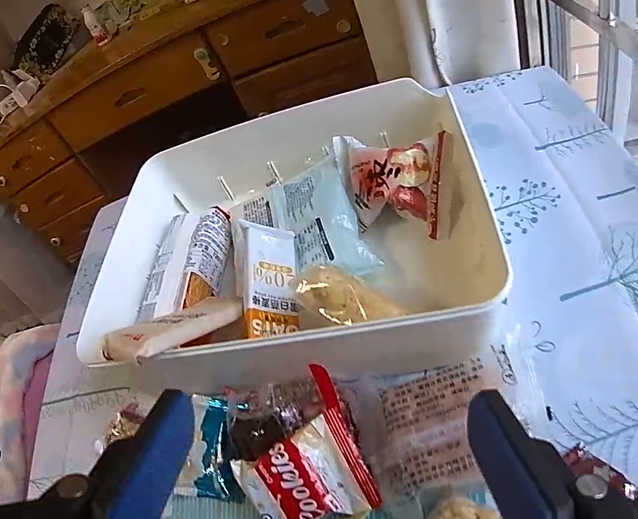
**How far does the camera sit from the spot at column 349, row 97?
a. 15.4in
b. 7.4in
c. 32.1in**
a

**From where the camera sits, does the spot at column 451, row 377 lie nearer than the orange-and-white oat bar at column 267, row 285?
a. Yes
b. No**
a

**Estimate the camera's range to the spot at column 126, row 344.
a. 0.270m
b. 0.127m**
a

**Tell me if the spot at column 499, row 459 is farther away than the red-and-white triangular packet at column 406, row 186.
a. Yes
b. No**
b

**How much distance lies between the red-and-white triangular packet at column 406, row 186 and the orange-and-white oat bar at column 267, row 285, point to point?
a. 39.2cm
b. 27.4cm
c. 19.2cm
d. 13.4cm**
d

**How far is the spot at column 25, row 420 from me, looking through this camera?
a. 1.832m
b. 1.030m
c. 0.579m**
c

